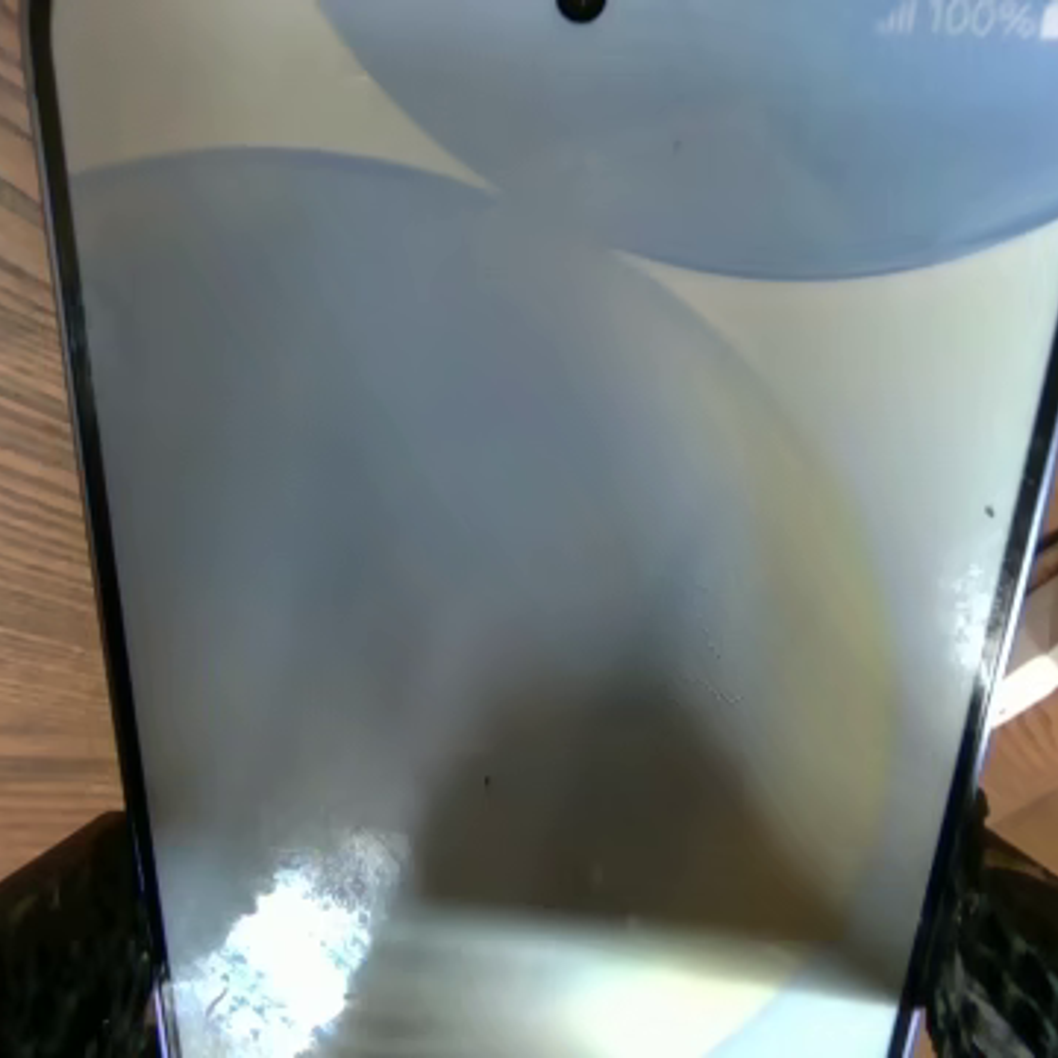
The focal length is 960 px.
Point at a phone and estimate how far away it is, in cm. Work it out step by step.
Location: (577, 289)
Endpoints: (92, 527), (1035, 527)
Span in the image = 1035 - 92 = 943 px
True span ≈ 7.0 cm
Depth = focal length × true span / span in the image = 960 × 7.0 / 943 = 7.1 cm
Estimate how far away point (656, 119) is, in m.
0.061
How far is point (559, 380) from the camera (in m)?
0.068
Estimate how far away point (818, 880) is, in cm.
8.0
